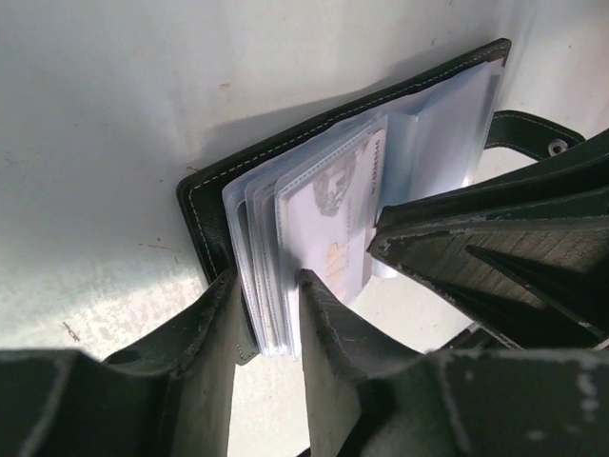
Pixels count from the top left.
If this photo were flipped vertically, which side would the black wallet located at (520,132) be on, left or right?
Right.
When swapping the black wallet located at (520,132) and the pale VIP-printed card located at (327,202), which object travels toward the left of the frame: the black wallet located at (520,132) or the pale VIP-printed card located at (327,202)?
The black wallet.
